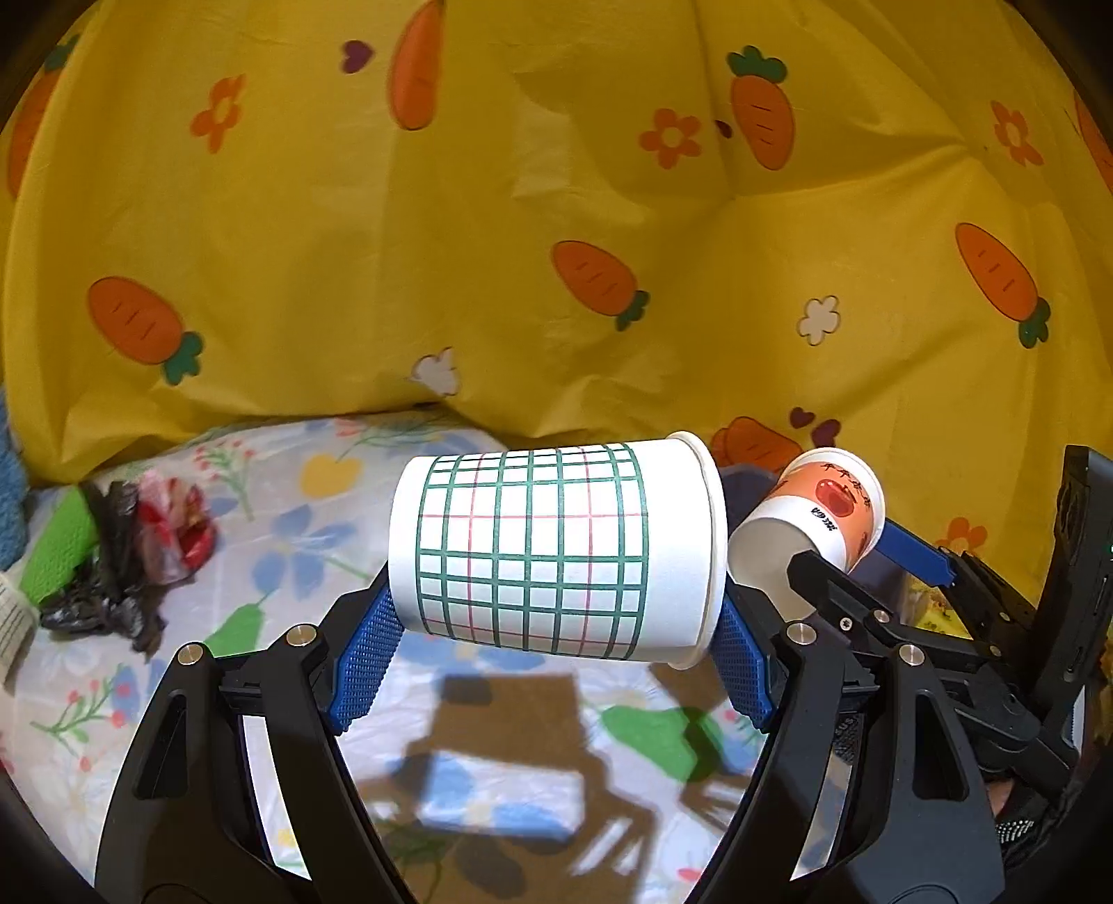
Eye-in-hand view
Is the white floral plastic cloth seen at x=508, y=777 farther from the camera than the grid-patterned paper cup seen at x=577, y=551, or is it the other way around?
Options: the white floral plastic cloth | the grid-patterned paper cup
the white floral plastic cloth
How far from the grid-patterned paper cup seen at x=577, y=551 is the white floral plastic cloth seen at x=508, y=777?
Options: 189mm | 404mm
189mm
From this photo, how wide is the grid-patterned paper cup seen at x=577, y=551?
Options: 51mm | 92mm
51mm
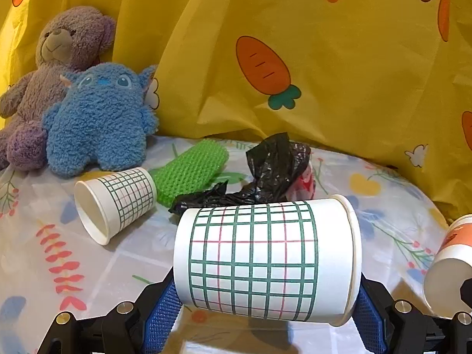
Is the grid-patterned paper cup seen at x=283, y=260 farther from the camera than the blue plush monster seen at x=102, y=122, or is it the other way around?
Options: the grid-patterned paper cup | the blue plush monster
the blue plush monster
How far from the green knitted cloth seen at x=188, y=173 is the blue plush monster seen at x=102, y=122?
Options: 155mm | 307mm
155mm
